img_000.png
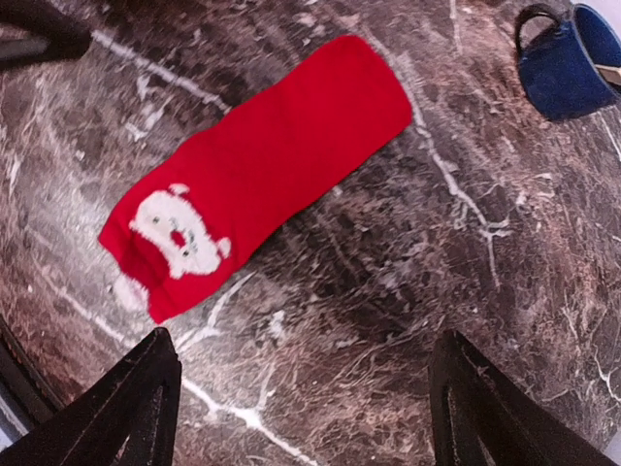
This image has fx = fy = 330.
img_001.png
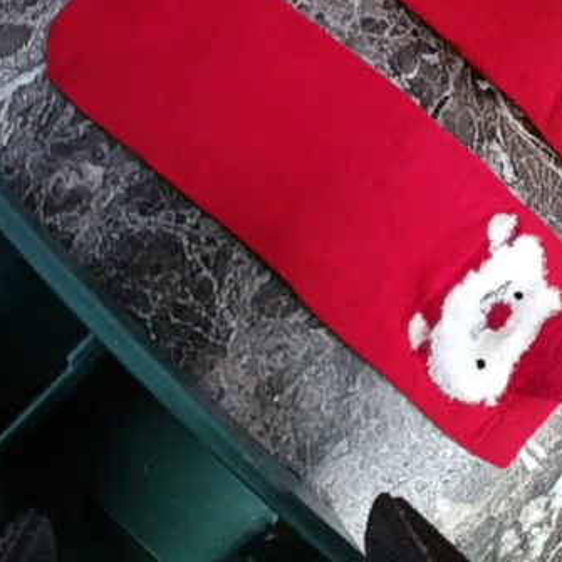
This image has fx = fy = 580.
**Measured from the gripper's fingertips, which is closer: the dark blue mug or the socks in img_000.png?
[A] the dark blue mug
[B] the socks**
B

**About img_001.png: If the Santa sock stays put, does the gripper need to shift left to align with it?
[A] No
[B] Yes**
A

